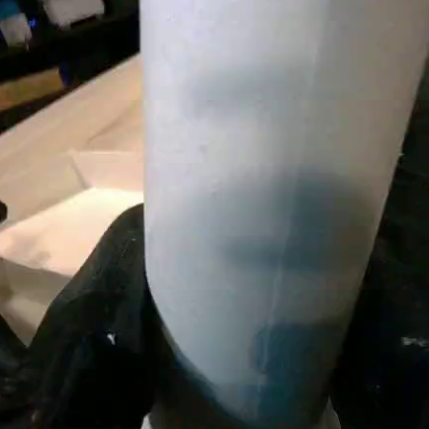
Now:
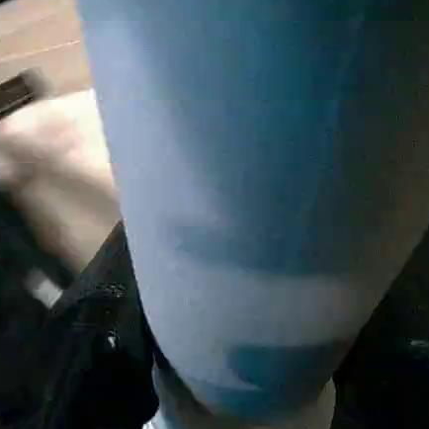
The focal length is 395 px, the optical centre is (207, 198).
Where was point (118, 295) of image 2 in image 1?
on the gripper
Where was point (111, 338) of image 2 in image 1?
on the gripper
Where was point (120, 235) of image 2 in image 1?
on the gripper
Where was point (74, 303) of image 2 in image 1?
on the gripper
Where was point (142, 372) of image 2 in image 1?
on the gripper
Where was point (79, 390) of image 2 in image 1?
on the gripper
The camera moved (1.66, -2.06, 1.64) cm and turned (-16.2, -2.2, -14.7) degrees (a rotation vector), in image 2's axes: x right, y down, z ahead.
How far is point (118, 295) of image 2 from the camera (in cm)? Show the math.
In image 1: it moves with the camera, so can't triangulate
Estimated depth ≈ 7.1 cm
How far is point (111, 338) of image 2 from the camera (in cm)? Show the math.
In image 1: it moves with the camera, so can't triangulate
Estimated depth ≈ 6.5 cm
